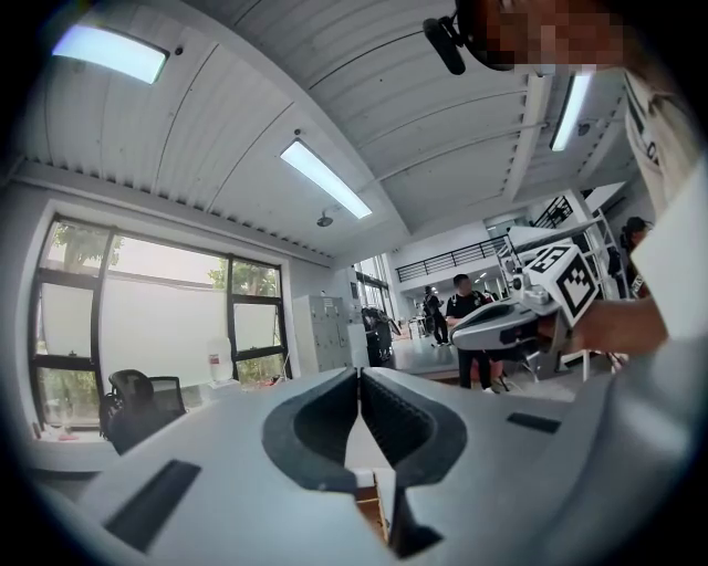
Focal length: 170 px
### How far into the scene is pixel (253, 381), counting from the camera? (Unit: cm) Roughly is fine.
About 207 cm.

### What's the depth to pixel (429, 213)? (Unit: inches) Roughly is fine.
It's roughly 109 in from the lens.

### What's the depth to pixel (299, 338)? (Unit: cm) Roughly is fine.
I'd say 254 cm.

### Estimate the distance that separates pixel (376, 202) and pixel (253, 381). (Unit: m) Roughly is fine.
Roughly 3.25 m in a straight line.

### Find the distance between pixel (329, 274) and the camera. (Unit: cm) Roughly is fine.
That's 389 cm.

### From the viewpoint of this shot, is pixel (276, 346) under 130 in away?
yes

